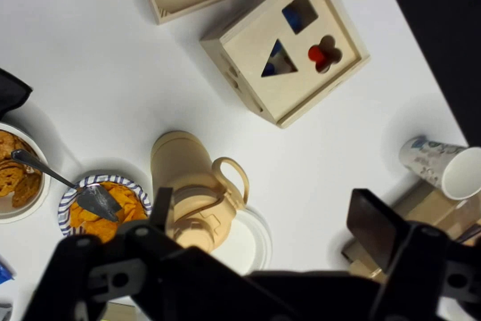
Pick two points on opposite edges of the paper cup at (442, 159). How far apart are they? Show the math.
Physical size ≈ 7.8 cm
Edges: (436, 188), (446, 143)
Size in pixels = √((446 - 436)² + (188 - 143)²) = 46 px
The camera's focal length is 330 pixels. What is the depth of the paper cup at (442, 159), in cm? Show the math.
Distance from the camera = focal length · physical size / size in pixels = 330 · 7.8 / 46 = 56.0 cm
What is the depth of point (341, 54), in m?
0.411
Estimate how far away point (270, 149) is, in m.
0.580
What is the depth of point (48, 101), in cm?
49.6
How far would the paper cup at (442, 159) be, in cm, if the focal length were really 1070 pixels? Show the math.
Distance from the camera = focal length · physical size / size in pixels = 1070 · 7.8 / 46 = 181.4 cm
